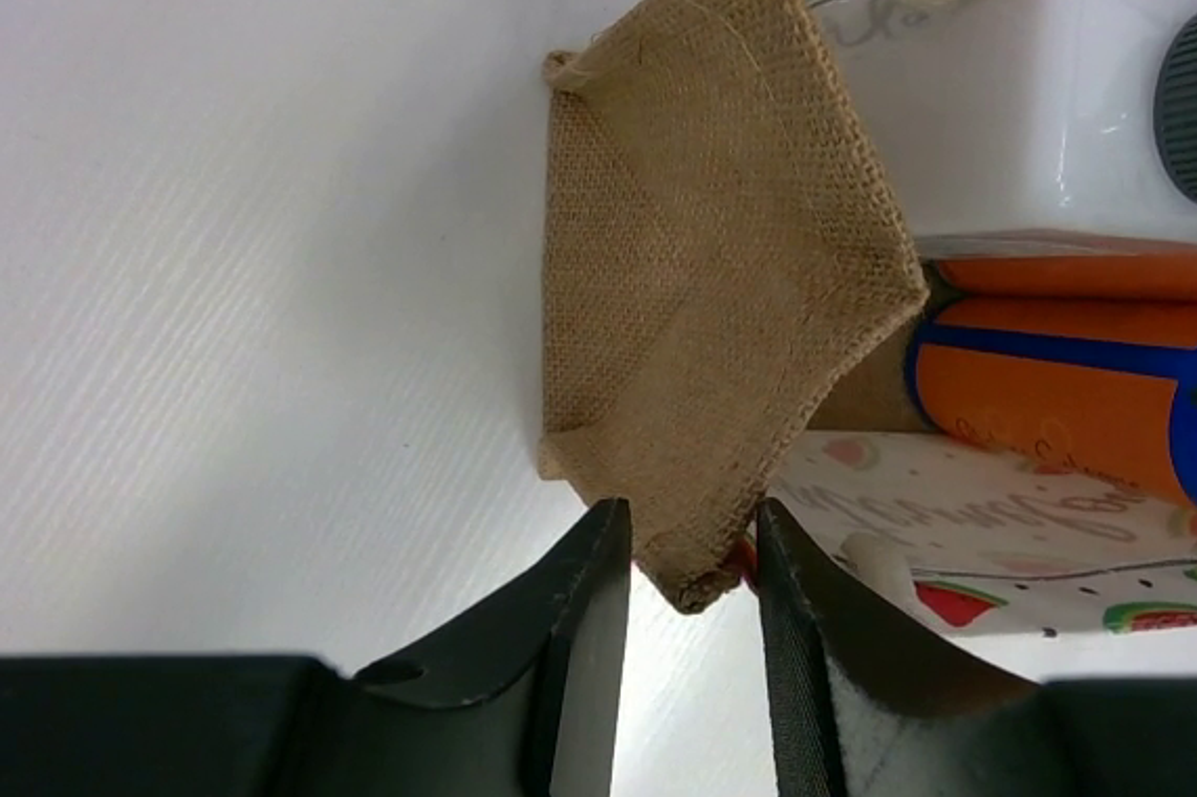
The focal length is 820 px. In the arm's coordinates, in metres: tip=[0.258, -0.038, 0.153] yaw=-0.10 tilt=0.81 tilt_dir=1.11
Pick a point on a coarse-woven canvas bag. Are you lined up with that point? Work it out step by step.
Coarse-woven canvas bag: at (728, 250)
Where the gripper would land if lowered vertically: (675, 512)
Gap right in the picture ≈ 0.030 m
Gap up in the picture ≈ 0.053 m
Picture right, in the arm's axes = (cos(yaw), sin(yaw)) = (cos(-0.10), sin(-0.10)) = (0.995, -0.100)
Picture up, in the arm's axes = (-sin(yaw), cos(yaw)) = (0.100, 0.995)
Move = gap right × picture right + gap up × picture up = 0.030 × (0.995, -0.100) + 0.053 × (0.100, 0.995) = (0.035, 0.050) m
New position = tip + move = (0.258, -0.038) + (0.035, 0.050) = (0.293, 0.012) m
Length of the move = √(0.035² + 0.050²) = 0.061 m
Lined up (within 0.02 m)? 0.061 ≥ 0.02, so no
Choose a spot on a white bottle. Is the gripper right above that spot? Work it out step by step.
White bottle: at (1040, 114)
Where the gripper would land if lowered vertically: (675, 512)
Gap right in the picture ≈ 0.055 m
Gap up in the picture ≈ 0.071 m
Picture right, in the arm's axes = (cos(yaw), sin(yaw)) = (cos(-0.10), sin(-0.10)) = (0.995, -0.100)
Picture up, in the arm's axes = (-sin(yaw), cos(yaw)) = (0.100, 0.995)
Move = gap right × picture right + gap up × picture up = 0.055 × (0.995, -0.100) + 0.071 × (0.100, 0.995) = (0.062, 0.065) m
New position = tip + move = (0.258, -0.038) + (0.062, 0.065) = (0.320, 0.027) m
Length of the move = √(0.062² + 0.065²) = 0.090 m
Lined up (within 0.02 m)? 0.090 ≥ 0.02, so no
